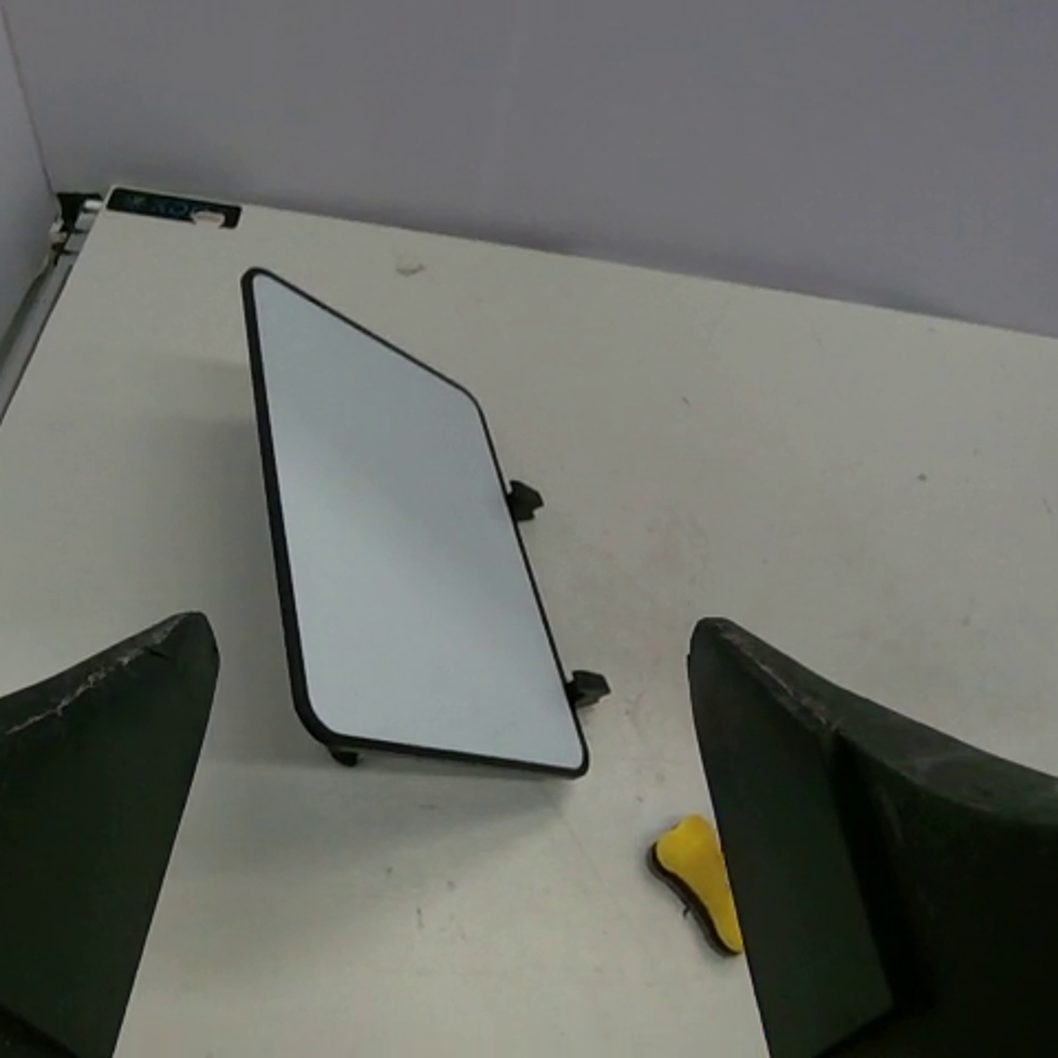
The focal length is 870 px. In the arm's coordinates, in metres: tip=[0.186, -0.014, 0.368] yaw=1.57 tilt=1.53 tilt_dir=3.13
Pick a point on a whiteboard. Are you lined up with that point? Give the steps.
Whiteboard: pixel (419, 649)
Spot straight below the gripper: (332, 988)
Offset right in the image ≈ 0.023 m
Offset up in the image ≈ 0.140 m
Image right, in the arm's axes = (cos(yaw), sin(yaw)) = (cos(1.57), sin(1.57)) = (0.001, 1.000)
Image up, in the arm's axes = (-sin(yaw), cos(yaw)) = (-1.000, 0.001)
Move = offset right · image right + offset up · image up = 0.023 · (0.001, 1.000) + 0.140 · (-1.000, 0.001) = (-0.140, 0.023) m
Goal = tip + move = (0.186, -0.014) + (-0.140, 0.023) = (0.046, 0.009) m
Length of the move = √((-0.140)² + 0.023²) = 0.142 m
Lined up (within 0.02 m)? 0.142 ≥ 0.02, so no
